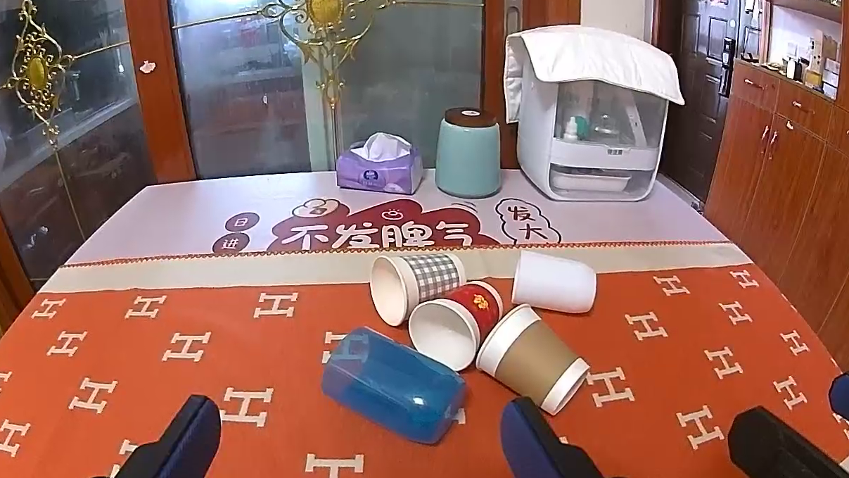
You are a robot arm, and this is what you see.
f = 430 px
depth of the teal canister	693 millimetres
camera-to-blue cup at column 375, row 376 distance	343 millimetres
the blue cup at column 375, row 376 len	116 millimetres
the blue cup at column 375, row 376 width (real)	67 millimetres
